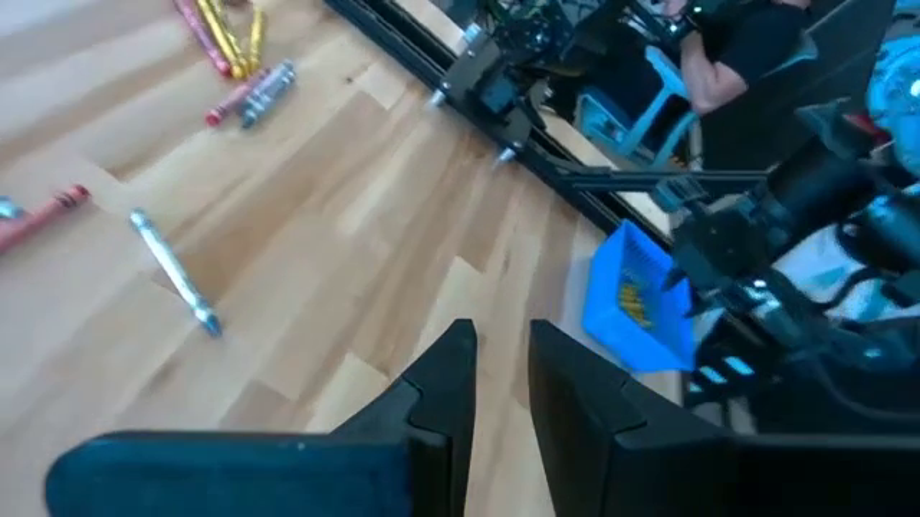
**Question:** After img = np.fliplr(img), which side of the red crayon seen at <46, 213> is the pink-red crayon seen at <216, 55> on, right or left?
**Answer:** Left.

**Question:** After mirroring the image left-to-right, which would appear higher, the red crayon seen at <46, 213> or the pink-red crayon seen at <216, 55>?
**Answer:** The pink-red crayon.

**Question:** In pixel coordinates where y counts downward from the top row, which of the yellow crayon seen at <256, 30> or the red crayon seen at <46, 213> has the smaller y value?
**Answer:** The yellow crayon.

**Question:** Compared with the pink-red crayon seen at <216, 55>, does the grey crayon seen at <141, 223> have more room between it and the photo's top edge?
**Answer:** Yes.

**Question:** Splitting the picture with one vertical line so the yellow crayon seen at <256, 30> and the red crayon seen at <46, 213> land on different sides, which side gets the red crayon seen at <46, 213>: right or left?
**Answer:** Left.

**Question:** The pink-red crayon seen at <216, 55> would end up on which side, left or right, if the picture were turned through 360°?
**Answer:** Left.

